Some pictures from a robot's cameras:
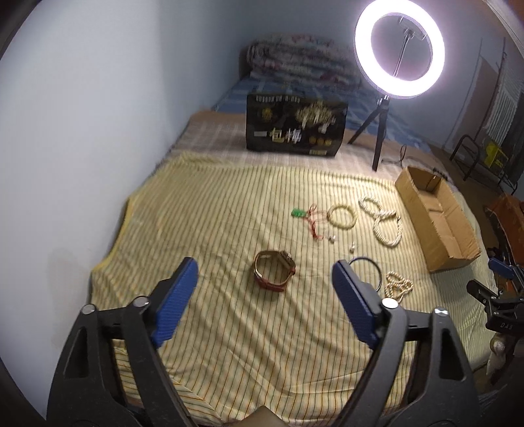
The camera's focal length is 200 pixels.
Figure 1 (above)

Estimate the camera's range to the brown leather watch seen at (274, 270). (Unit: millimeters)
285 mm
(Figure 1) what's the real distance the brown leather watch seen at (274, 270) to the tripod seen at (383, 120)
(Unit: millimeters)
451 mm
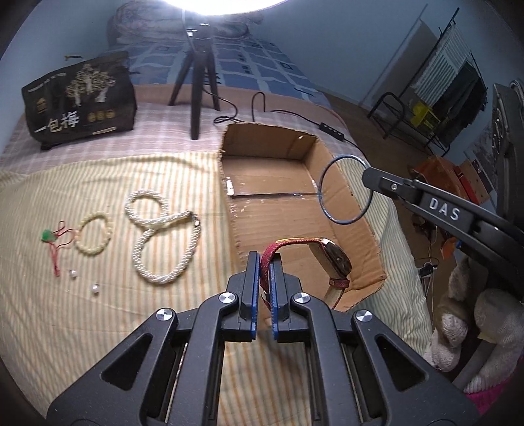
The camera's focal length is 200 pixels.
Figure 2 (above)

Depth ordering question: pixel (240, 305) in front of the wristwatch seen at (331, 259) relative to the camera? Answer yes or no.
yes
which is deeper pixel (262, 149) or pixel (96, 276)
pixel (262, 149)
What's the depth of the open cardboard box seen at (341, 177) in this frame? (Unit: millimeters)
285 mm
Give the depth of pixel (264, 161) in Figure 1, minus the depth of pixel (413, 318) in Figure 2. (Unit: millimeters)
197 mm
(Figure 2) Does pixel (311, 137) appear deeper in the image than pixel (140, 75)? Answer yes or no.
no
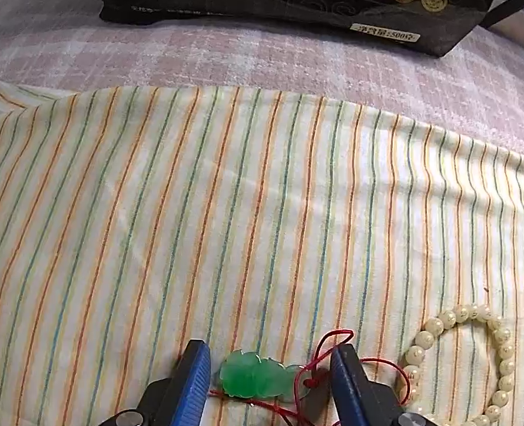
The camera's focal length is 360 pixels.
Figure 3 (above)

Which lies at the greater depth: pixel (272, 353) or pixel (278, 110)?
pixel (278, 110)
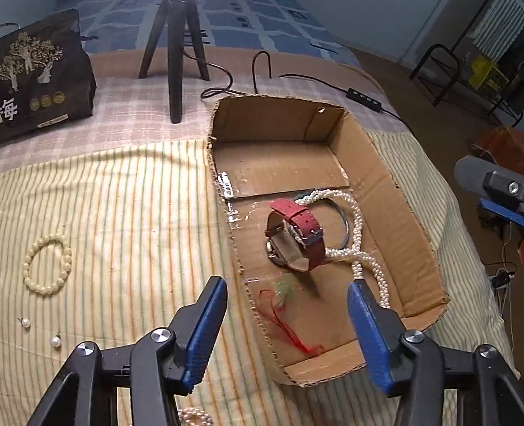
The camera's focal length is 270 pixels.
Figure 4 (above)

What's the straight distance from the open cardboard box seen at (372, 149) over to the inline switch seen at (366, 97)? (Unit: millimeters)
231 mm
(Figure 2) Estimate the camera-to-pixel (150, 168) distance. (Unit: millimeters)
257 mm
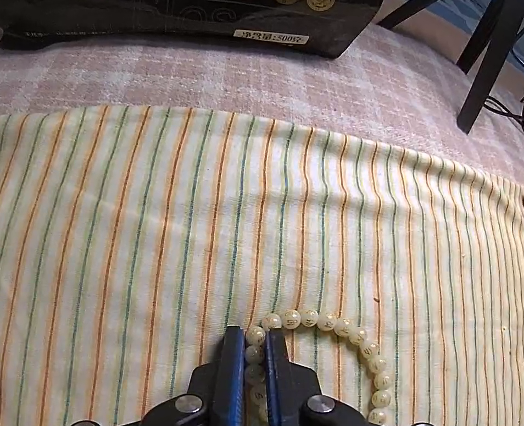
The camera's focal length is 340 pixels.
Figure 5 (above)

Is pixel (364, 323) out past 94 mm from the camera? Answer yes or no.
yes
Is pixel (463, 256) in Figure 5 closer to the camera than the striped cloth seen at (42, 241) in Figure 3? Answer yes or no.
no
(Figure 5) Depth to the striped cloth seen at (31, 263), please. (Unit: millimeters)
102 mm
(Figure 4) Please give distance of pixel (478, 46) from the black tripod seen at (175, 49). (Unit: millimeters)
1969 mm
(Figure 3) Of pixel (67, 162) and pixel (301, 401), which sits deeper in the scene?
pixel (67, 162)
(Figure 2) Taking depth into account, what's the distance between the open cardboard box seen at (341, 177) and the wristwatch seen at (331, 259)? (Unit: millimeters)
193 mm
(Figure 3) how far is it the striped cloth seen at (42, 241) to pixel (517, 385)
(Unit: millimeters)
214 mm
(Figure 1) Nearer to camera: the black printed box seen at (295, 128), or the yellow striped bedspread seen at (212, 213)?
the yellow striped bedspread
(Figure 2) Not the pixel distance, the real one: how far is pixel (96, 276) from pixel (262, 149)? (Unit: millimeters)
300 mm
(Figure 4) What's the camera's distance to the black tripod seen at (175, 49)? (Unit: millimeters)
265 mm
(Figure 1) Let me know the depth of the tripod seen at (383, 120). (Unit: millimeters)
420 mm
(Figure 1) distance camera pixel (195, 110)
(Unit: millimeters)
574 mm
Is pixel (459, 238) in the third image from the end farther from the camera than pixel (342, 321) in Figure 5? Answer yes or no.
yes
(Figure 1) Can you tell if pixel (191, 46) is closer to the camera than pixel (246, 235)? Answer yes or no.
no
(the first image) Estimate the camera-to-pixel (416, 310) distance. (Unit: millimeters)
236 mm
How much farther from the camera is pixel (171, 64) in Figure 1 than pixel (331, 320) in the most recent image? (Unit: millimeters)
236 mm
